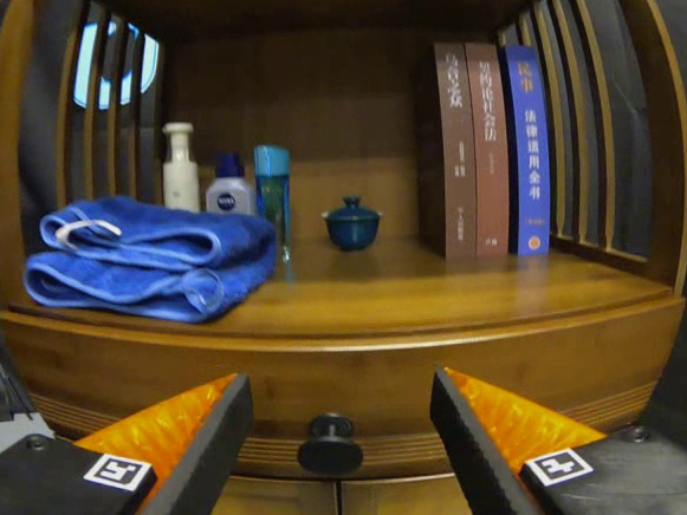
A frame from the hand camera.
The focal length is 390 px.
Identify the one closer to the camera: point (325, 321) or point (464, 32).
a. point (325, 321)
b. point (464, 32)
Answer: a. point (325, 321)
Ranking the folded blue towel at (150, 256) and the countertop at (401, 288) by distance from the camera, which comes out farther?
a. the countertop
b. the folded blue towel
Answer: a. the countertop
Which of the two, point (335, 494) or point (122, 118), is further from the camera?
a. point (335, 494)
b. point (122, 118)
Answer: b. point (122, 118)
